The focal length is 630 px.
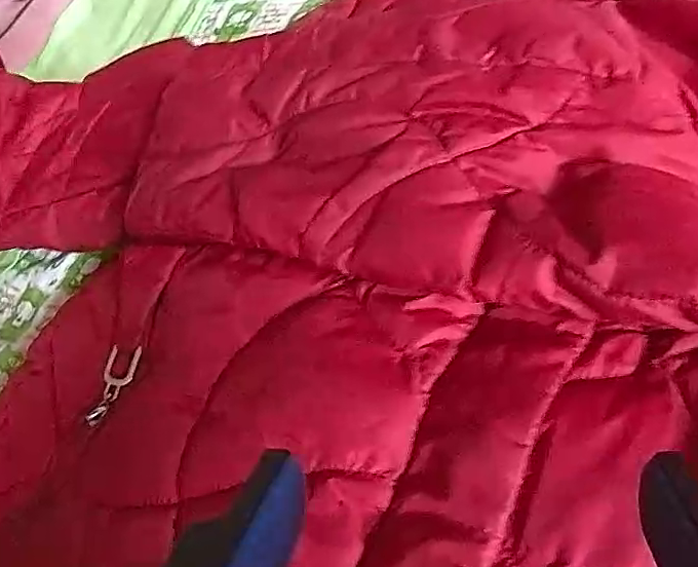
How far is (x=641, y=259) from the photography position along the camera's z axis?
0.174m

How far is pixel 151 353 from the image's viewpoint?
10.67 inches

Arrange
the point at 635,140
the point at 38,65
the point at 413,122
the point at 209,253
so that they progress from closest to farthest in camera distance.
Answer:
the point at 635,140
the point at 413,122
the point at 209,253
the point at 38,65

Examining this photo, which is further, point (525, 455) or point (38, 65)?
point (38, 65)

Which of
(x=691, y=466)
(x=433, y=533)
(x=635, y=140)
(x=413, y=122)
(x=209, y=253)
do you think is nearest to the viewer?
(x=691, y=466)

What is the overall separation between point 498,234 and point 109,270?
0.717ft

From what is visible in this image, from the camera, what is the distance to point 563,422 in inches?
6.97

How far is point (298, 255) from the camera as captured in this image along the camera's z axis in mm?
247

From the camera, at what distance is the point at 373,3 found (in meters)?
0.370

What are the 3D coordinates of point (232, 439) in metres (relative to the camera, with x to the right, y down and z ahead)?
(-0.043, 0.056, 0.223)

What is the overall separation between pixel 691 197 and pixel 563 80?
0.068 m

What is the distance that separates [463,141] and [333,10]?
0.701ft

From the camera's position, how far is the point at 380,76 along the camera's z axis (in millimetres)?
263

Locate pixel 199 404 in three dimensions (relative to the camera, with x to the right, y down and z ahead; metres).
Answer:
(-0.059, 0.046, 0.238)

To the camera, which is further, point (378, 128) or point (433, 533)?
point (378, 128)

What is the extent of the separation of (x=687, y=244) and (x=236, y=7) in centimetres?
44.1

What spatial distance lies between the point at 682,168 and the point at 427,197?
9.4 centimetres

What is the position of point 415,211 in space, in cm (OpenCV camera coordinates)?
(2.3, -2.6, 22.3)

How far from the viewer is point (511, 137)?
223 mm

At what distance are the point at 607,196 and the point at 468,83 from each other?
7.7 cm

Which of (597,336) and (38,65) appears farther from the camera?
(38,65)

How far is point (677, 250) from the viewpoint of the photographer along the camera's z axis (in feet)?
0.562

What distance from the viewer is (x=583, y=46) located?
8.94 inches
